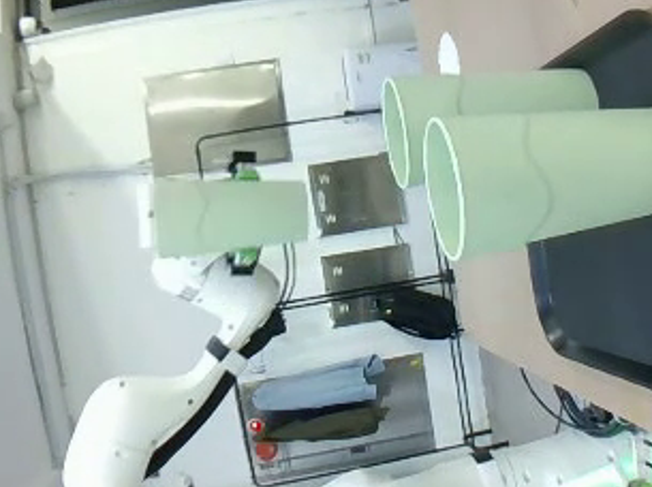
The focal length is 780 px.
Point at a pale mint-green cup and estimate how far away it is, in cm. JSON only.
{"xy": [514, 182], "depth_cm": 42.1}
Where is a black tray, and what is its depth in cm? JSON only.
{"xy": [629, 291], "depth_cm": 58.3}
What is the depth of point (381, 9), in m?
4.319
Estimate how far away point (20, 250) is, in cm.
395.1
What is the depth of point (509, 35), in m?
0.748
